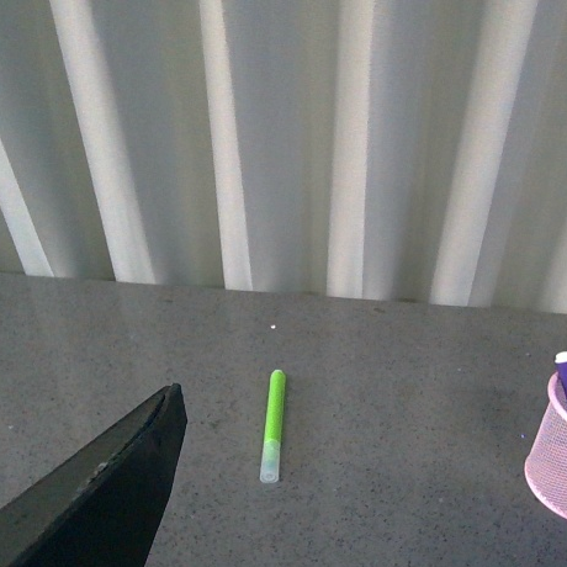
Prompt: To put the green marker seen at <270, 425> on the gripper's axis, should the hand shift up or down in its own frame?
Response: down

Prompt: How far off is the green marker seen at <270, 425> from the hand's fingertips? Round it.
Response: 15 in

